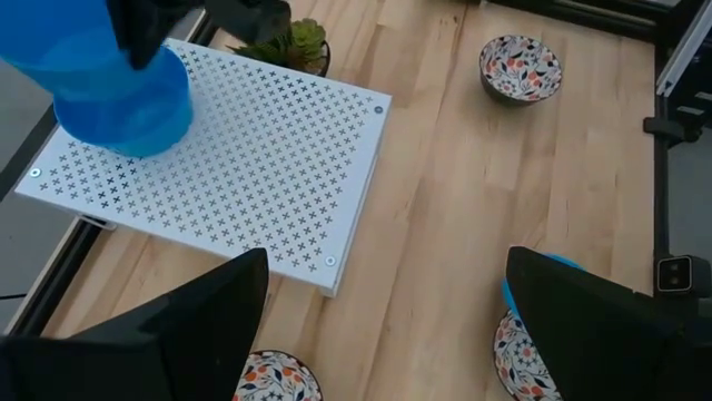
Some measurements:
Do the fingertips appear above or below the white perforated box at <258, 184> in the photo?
The fingertips appear below the white perforated box at <258, 184> in the photo.
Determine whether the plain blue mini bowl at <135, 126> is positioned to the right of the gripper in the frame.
Nope
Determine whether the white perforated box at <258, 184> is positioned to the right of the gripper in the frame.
Nope
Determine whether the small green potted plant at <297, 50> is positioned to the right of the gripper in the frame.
Nope
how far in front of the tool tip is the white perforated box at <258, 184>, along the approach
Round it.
In the gripper's forward direction, the gap from the tips to the white perforated box at <258, 184> measures 25cm.
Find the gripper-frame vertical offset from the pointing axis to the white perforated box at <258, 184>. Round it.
The up/down move of the end effector in its own frame that lines it up with the white perforated box at <258, 184> is 5cm down.
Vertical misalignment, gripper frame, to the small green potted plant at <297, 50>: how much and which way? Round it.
In the gripper frame, the vertical correction needed to align with the small green potted plant at <297, 50> is 8cm up.
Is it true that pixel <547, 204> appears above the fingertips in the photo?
Yep.
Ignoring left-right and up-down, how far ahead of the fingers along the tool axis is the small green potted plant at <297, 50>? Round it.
Ignoring sideways offset, the small green potted plant at <297, 50> is ahead of the fingertips along the gripper's pointing direction by 42cm.
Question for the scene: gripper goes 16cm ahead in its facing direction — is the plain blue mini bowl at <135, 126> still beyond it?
Yep
